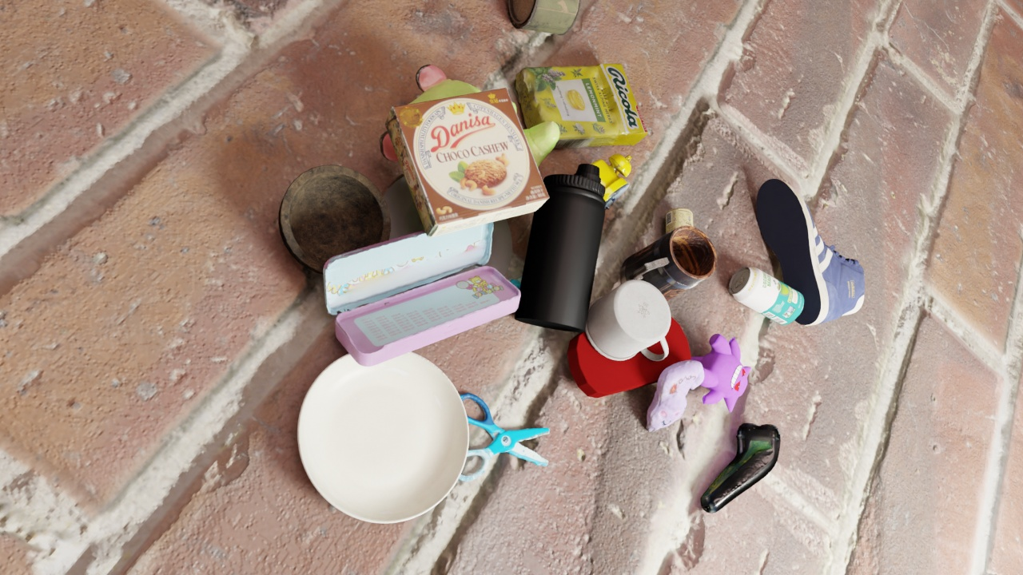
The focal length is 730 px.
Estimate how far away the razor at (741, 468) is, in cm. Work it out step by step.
Edge pixels: (763, 424), (715, 511)
Actual size across the line of sight ~ 12.9 cm
Size in the image = sqrt((763 - 715)**2 + (511 - 424)**2) = 99 px
Depth = focal length * actual size / size in the image = 730 * 12.9 / 99 = 95.1 cm
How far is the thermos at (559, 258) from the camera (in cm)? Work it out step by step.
Edge pixels: (583, 163), (555, 329)
Actual size across the line of sight ~ 20.4 cm
Size in the image = sqrt((583 - 555)**2 + (329 - 163)**2) = 168 px
Depth = focal length * actual size / size in the image = 730 * 20.4 / 168 = 88.6 cm
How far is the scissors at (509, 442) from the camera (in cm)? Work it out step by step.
Edge pixels: (460, 394), (547, 464)
Actual size across the line of sight ~ 12.8 cm
Size in the image = sqrt((547 - 460)**2 + (464 - 394)**2) = 112 px
Depth = focal length * actual size / size in the image = 730 * 12.8 / 112 = 83.4 cm
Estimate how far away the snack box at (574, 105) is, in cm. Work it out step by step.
Edge pixels: (520, 109), (637, 103)
Actual size across the line of sight ~ 16.6 cm
Size in the image = sqrt((637 - 520)**2 + (109 - 103)**2) = 117 px
Depth = focal length * actual size / size in the image = 730 * 16.6 / 117 = 103.6 cm
